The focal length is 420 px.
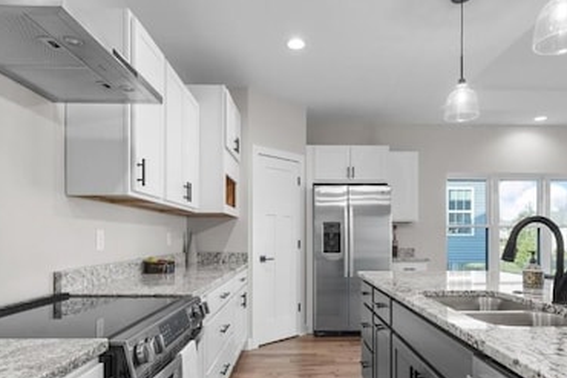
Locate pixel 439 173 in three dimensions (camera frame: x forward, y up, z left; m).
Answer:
(5.84, 0.19, -2.19)

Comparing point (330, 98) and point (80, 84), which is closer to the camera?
point (80, 84)

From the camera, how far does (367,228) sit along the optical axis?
15.8ft

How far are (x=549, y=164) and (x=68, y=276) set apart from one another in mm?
6206

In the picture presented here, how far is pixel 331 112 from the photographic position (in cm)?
537

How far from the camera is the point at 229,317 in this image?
2834 mm

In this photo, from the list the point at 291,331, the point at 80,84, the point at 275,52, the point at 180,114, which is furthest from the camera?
the point at 291,331

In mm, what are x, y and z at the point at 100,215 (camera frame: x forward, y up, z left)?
(2431, -163, 1035)

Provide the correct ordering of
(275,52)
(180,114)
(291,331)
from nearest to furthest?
(180,114), (275,52), (291,331)

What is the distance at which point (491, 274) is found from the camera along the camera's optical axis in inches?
105

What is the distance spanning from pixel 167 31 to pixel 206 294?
2166 mm

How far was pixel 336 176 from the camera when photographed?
16.9 feet

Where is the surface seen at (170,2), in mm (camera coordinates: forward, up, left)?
(2961, 1208, 732)

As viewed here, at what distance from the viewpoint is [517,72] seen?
4.54 m

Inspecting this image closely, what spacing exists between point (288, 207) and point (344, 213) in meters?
0.65

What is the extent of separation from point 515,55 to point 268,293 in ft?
11.1

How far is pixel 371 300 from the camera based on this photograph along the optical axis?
2.63 meters

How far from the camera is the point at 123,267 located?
8.63ft

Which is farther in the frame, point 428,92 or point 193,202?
point 428,92

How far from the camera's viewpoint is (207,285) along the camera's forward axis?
7.25 ft

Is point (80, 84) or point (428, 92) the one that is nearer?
point (80, 84)

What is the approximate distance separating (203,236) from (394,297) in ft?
8.86

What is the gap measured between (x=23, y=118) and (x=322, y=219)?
3467mm
